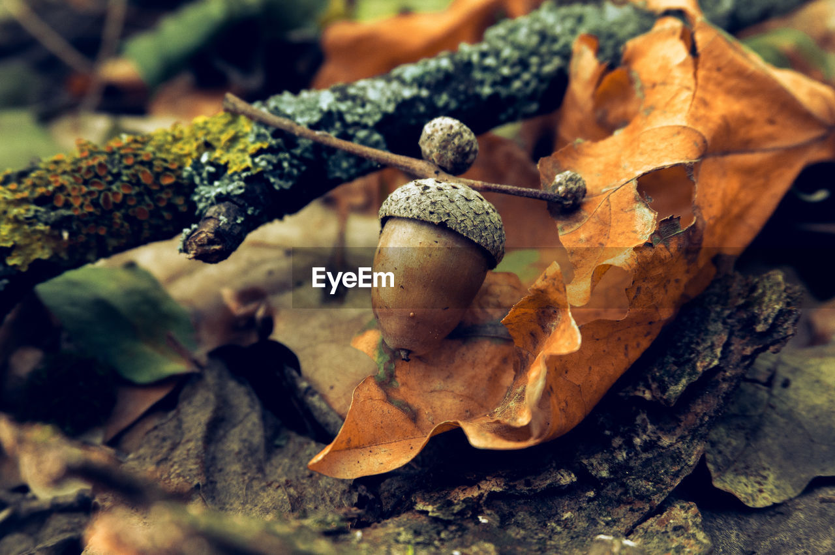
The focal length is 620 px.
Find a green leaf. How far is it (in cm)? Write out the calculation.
Position in the image: (121, 319)
Opposite edges: (51, 280), (191, 366)
Size in the image = √((191 - 51)² + (366 - 280)²) = 164 px
Real size ≈ 3.0 cm
Distance = focal length · real size / size in the image = 620 · 3.0 / 164 = 11.3 cm
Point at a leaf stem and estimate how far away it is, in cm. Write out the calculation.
Position in the image: (376, 152)
Opposite edges: (223, 105), (563, 200)
Size in the image = √((563 - 223)² + (200 - 105)²) = 353 px
Real size ≈ 5.9 cm
Distance = focal length · real size / size in the image = 620 · 5.9 / 353 = 10.4 cm
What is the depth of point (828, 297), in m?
0.116
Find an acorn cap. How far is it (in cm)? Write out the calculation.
Position in the image: (449, 212)
Opposite edges: (394, 191), (503, 233)
Size in the image = √((503 - 394)² + (233 - 191)²) = 117 px
Real size ≈ 1.8 cm
Distance = focal length · real size / size in the image = 620 · 1.8 / 117 = 9.5 cm
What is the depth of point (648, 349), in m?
0.096
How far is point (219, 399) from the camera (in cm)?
10.7
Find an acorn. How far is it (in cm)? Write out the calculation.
Position in the image: (432, 260)
Opposite edges: (403, 359), (456, 184)
Size in the image = √((456 - 403)² + (359 - 184)²) = 183 px
Real size ≈ 2.7 cm
Distance = focal length · real size / size in the image = 620 · 2.7 / 183 = 9.1 cm
